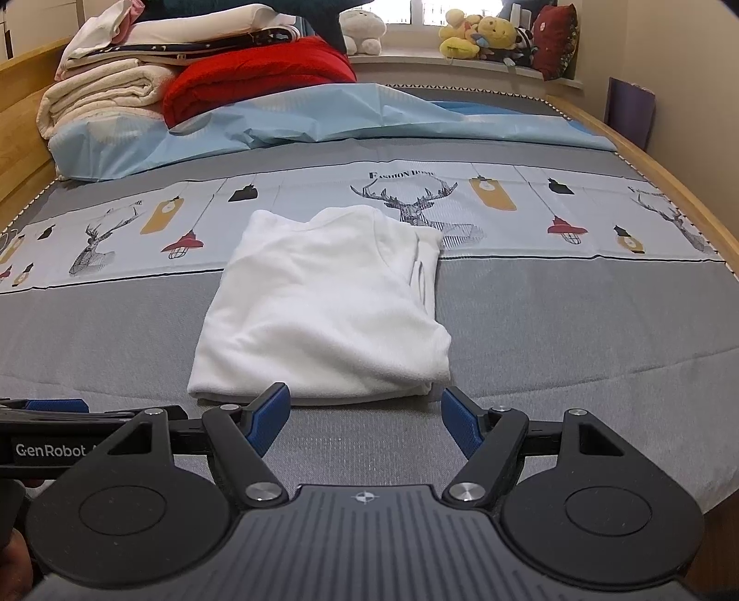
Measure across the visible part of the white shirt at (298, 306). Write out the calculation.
Real size ≈ 24.0 cm
Endpoints: (208, 309), (435, 302)
Size in the image = √((435 − 208)² + (309 − 302)²) = 227 px
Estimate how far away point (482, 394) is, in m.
0.300
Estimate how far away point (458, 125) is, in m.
0.767
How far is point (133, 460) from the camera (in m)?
0.058
